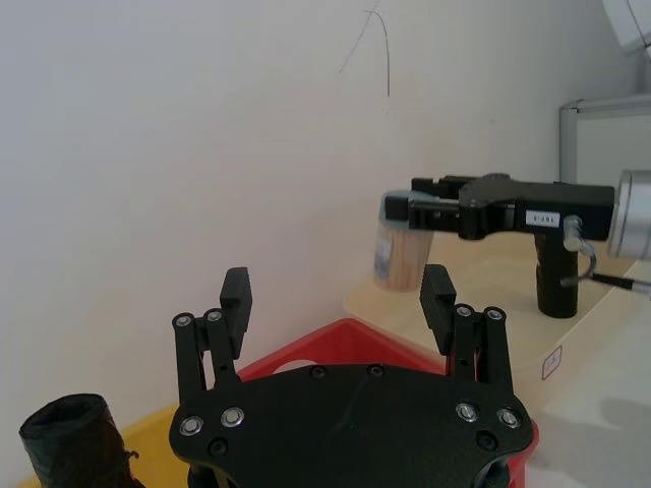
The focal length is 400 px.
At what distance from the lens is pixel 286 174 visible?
435 millimetres

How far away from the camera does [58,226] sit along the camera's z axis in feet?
1.068

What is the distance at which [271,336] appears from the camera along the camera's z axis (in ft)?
1.563

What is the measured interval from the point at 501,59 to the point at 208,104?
50.5cm

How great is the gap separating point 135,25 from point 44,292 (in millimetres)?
232

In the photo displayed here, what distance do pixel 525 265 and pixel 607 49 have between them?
2.014ft

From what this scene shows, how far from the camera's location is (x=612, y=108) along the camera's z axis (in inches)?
29.73

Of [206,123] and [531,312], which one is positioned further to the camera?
[531,312]

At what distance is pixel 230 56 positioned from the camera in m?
0.370

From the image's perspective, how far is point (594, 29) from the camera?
81.9cm

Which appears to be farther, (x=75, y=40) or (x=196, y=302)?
(x=196, y=302)

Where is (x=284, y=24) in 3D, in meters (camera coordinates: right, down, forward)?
(-0.040, -0.219, 0.395)

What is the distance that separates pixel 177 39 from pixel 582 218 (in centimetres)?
34.3

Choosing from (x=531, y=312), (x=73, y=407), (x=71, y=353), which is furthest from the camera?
(x=531, y=312)

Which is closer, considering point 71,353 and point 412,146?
point 71,353

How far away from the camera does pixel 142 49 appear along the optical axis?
32.7 centimetres

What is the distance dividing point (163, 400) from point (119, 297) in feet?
0.414

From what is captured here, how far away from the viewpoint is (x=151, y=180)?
355mm

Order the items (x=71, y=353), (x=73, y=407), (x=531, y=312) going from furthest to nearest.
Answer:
1. (x=531, y=312)
2. (x=71, y=353)
3. (x=73, y=407)

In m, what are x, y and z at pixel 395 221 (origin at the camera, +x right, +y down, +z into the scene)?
(0.055, -0.019, 0.309)

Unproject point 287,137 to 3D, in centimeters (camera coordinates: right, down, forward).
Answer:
(-3.9, -11.4, 42.4)

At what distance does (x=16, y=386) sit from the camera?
0.340m

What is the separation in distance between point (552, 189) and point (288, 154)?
25.8 centimetres
